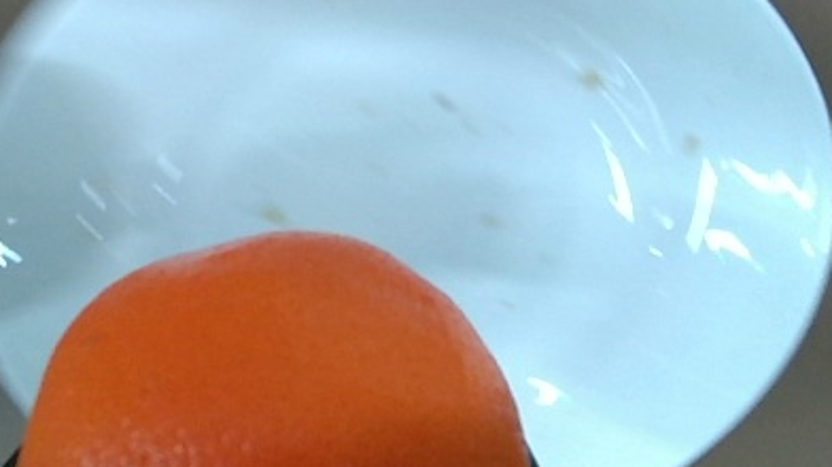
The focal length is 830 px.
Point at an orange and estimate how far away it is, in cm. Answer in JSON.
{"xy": [272, 427], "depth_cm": 10.6}
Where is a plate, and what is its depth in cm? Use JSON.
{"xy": [461, 56], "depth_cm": 22.0}
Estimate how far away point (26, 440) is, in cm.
11.7
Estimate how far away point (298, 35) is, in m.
0.213
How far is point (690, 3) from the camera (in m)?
0.203
